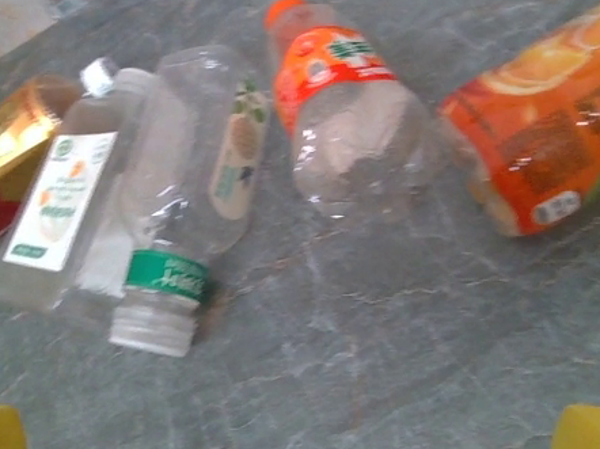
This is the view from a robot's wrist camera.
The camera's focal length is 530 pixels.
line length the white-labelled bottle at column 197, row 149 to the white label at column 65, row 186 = 0.101 m
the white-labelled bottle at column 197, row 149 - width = 0.067 m
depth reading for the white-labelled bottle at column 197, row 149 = 0.268 m
